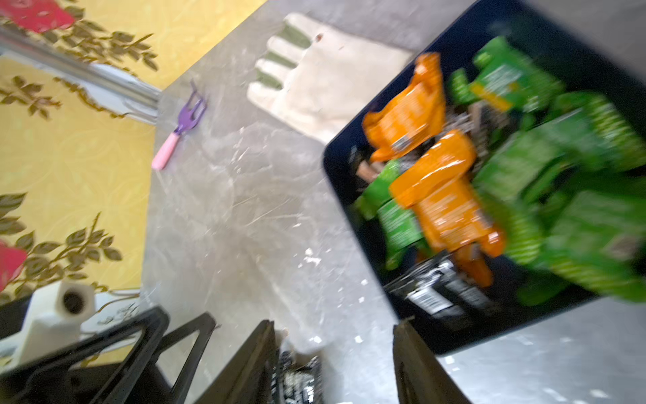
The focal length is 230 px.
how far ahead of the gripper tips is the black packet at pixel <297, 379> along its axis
Something like 82 mm.

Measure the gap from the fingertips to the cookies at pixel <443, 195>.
That's about 127 mm.

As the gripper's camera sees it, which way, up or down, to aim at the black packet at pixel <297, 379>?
Down, in its own frame.

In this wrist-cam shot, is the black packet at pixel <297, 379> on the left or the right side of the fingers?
Pretty sure it's left.

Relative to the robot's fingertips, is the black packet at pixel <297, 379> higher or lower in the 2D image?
In the 2D image, the black packet at pixel <297, 379> appears lower than the robot's fingertips.

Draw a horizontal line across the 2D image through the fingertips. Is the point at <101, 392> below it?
Yes.

